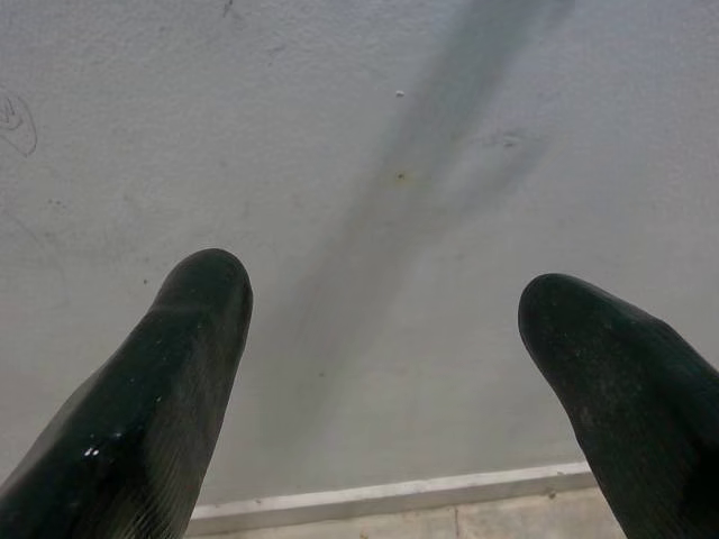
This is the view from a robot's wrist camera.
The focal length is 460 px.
Ranking the spot at pixel (x=597, y=304) and the spot at pixel (x=182, y=206) by depth, the farther comes out as the spot at pixel (x=182, y=206).
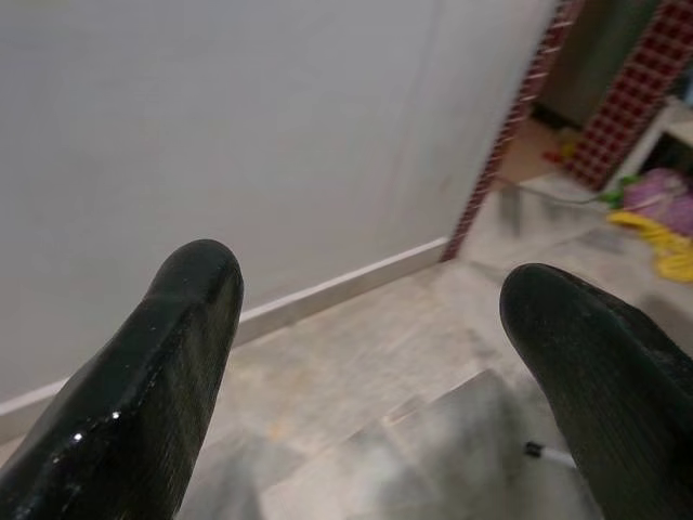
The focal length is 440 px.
Ranking the spot at pixel (x=266, y=413) and the spot at pixel (x=579, y=283) by depth, the farther comes out as the spot at pixel (x=266, y=413).
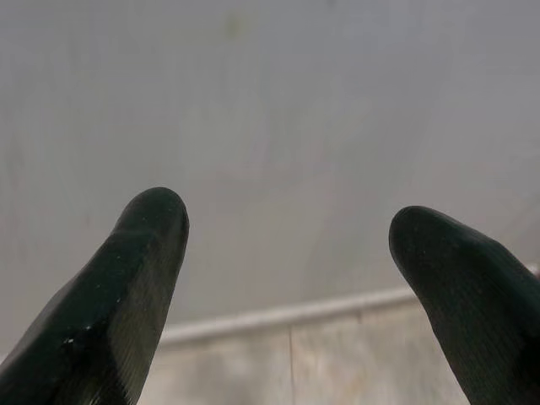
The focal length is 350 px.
Ranking the spot at pixel (x=442, y=304) and the spot at pixel (x=305, y=330) by depth, the farther comes out as the spot at pixel (x=305, y=330).
